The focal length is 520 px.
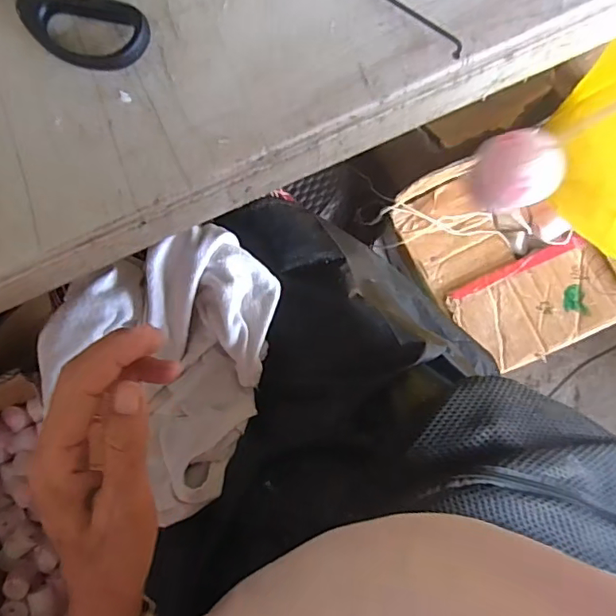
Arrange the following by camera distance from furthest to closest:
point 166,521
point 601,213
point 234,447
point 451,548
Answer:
point 601,213
point 234,447
point 166,521
point 451,548

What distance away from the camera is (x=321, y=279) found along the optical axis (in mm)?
393

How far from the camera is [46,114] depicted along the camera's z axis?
0.226 m

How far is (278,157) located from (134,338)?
0.108 meters

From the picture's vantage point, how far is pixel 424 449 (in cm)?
32.3

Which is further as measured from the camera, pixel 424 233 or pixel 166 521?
pixel 424 233

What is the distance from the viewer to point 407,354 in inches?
14.74

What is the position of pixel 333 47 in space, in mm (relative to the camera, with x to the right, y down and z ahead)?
(9, -116, 237)

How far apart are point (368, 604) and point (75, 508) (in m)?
0.136

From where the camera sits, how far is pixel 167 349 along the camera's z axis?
15.10 inches

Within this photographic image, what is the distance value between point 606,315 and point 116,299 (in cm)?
67.8

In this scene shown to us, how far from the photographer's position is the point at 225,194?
24.9 cm

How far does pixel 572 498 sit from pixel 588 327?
1.635ft

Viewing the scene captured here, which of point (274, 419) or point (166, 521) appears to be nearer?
point (166, 521)

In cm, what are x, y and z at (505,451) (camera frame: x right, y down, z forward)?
(11.6, 8.8, 33.3)

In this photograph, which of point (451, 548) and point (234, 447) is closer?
point (451, 548)

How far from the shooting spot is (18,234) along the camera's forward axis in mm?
223

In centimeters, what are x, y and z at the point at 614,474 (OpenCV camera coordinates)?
(19.8, 11.1, 37.2)

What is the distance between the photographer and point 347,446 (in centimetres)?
35.3

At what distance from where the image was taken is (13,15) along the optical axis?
0.223 m

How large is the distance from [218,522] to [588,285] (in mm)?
652

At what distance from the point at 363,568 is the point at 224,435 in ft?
0.463

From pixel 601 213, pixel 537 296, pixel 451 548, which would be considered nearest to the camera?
pixel 451 548
